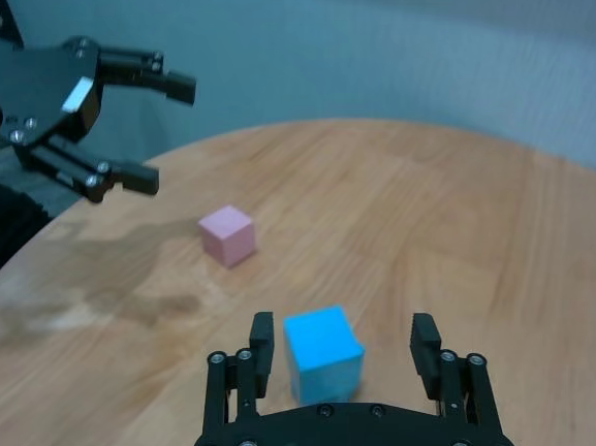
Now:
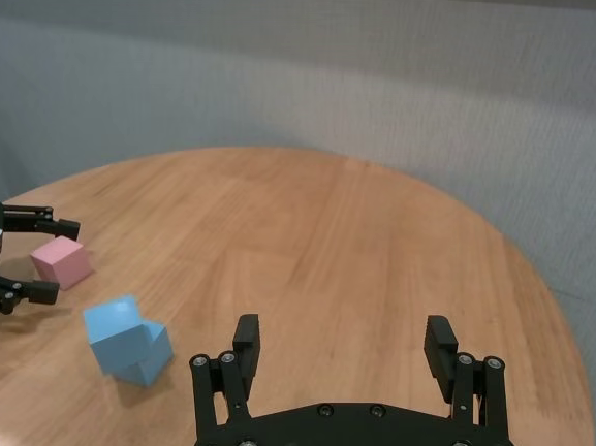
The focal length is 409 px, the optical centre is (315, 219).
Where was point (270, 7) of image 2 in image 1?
out of view
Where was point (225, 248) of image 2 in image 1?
[404, 245]
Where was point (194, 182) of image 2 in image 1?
[355, 157]
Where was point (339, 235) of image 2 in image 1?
[545, 250]
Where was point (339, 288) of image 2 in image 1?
[561, 325]
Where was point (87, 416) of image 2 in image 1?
hidden
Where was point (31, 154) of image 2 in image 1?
[166, 104]
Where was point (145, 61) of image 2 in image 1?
[301, 15]
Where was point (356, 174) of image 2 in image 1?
[551, 172]
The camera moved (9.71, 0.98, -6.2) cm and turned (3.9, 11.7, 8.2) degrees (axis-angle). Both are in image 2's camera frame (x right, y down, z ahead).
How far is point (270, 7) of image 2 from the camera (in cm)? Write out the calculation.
Same point in image 1: out of view, so can't triangulate
Depth ≈ 53.5 cm
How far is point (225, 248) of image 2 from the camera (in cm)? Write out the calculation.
Same point in image 1: (404, 245)
Lens distortion: small
Without the rotation = (404, 245) rotated by (-3.9, -11.7, -8.2) degrees = (324, 265)
Disparity in x = 324 − 225 = 99 px
Pixels from centre = 324 − 315 = 9 px
Depth = (focal length × move right − pixels from centre × move ahead) / disparity = (409 × 9.71 − 9 × (-6.2)) / 99 = (3971.39 − (-55.8)) / 99 = 4027.19 / 99 = 40.7 cm
